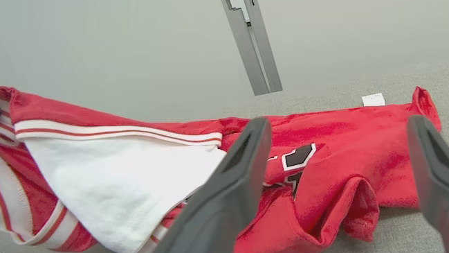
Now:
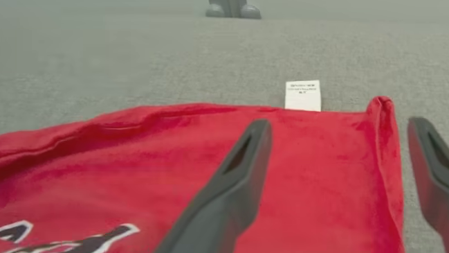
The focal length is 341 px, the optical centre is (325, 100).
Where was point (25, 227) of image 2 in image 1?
hidden
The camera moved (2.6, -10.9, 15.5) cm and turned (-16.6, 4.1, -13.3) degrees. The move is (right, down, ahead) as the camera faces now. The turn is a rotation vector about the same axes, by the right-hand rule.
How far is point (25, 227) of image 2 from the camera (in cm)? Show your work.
In image 1: hidden, so can't triangulate
Estimated depth ≈ 17.6 cm
